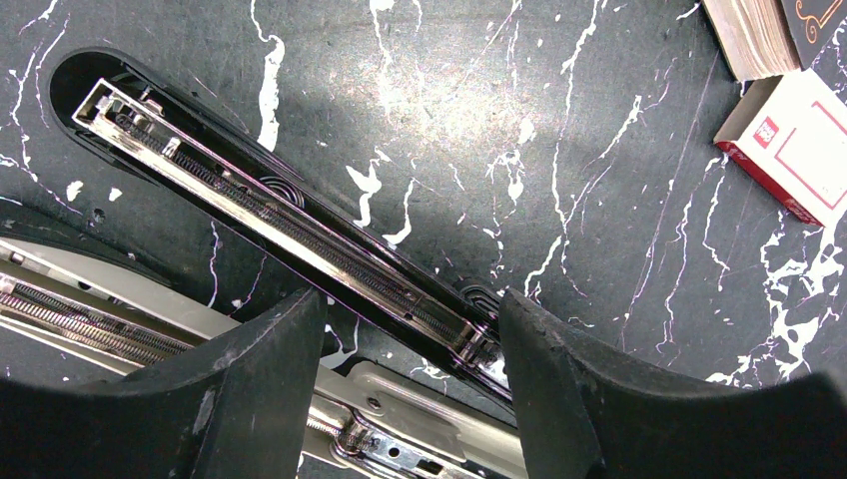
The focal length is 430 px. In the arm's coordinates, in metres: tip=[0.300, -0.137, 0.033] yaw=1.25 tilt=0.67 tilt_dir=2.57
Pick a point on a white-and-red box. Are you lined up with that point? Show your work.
White-and-red box: pixel (780, 135)
Spot straight below the gripper: (407, 292)
Offset right in the image ≈ 0.150 m
Offset up in the image ≈ 0.055 m
Image right, in the arm's axes = (cos(yaw), sin(yaw)) = (cos(1.25), sin(1.25)) = (0.315, 0.949)
Image up, in the arm's axes = (-sin(yaw), cos(yaw)) = (-0.949, 0.315)
Move = offset right * image right + offset up * image up = 0.150 * (0.315, 0.949) + 0.055 * (-0.949, 0.315) = (-0.005, 0.160) m
Target = tip + move = (0.300, -0.137) + (-0.005, 0.160) = (0.295, 0.023) m
Distance to move = sqrt((-0.005)^2 + 0.160^2) = 0.160 m
Lined up (within 0.02 m)? 0.160 >= 0.02, so no
